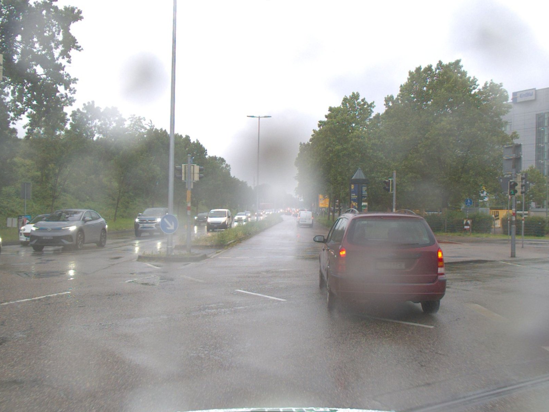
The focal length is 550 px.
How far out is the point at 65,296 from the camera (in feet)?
31.9

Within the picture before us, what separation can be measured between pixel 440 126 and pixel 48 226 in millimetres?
38832

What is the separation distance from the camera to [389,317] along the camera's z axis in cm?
747

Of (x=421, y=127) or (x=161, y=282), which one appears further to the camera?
(x=421, y=127)

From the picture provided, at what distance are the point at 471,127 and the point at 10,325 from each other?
49.9 m

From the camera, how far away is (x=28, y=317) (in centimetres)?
774

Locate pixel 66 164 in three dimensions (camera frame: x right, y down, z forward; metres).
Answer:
(-16.10, -3.08, 42.59)

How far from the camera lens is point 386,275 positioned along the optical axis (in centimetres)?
729

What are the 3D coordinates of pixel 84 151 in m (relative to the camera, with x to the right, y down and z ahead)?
(-14.17, -3.83, 40.99)

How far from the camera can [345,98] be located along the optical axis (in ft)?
187

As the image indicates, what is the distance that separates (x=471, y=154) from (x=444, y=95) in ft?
18.8

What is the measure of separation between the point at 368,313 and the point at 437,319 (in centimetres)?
90

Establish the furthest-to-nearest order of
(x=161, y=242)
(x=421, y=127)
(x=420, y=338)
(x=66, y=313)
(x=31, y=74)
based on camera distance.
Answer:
1. (x=421, y=127)
2. (x=31, y=74)
3. (x=161, y=242)
4. (x=66, y=313)
5. (x=420, y=338)

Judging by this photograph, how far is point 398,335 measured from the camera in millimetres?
7154

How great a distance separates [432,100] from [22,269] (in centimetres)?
5159

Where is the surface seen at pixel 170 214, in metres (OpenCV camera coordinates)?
(-3.27, 0.24, 17.39)

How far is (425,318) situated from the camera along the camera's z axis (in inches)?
302

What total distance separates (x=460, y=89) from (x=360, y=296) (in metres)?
48.5

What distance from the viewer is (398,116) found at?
188ft

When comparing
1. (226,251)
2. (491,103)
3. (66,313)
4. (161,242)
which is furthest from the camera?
(491,103)

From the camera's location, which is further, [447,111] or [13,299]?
[447,111]

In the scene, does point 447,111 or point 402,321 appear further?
point 447,111

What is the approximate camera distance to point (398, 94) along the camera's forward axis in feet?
189
